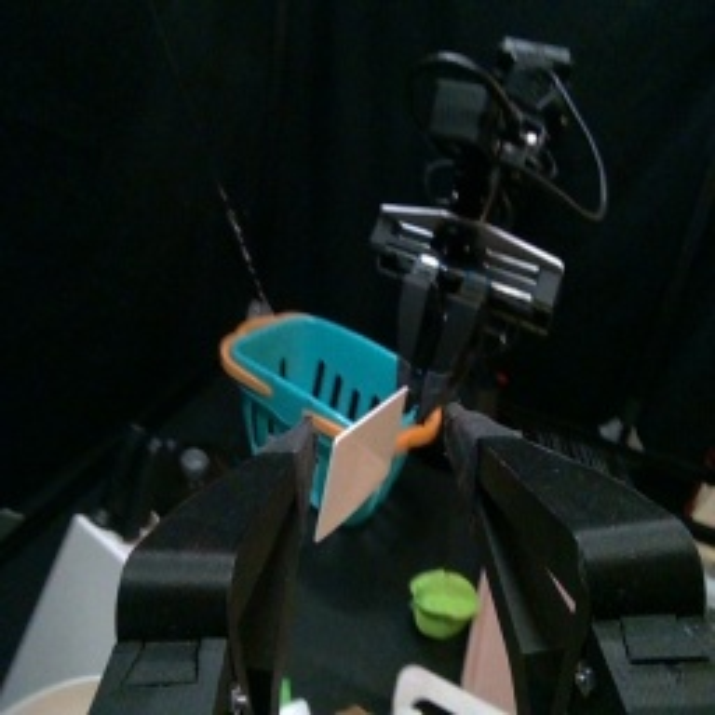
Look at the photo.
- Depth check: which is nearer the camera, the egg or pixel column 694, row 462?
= not in the image
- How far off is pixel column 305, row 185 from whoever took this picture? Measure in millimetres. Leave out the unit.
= 861
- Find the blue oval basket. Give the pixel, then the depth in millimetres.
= column 308, row 378, 663 millimetres
